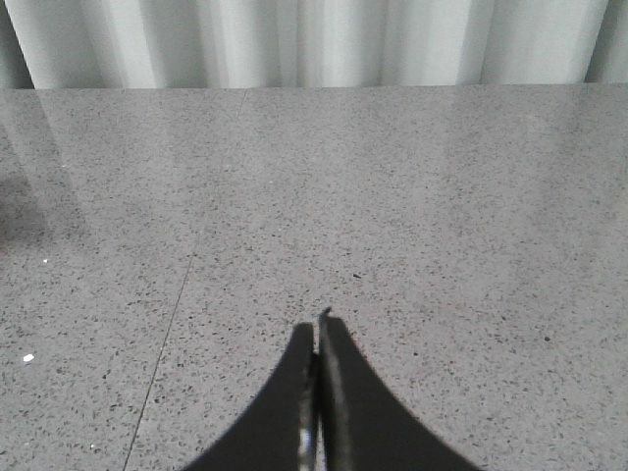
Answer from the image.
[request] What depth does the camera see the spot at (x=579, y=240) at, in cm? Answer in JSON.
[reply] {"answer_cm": 37.6}
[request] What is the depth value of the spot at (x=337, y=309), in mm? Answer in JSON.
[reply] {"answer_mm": 322}
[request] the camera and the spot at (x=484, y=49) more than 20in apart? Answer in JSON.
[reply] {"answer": true}
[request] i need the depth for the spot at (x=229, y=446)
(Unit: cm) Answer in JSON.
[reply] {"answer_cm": 6.7}
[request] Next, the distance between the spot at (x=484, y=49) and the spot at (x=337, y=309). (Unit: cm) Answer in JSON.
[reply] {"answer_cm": 46.8}
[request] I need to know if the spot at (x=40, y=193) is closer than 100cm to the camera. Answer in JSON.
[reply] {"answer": true}
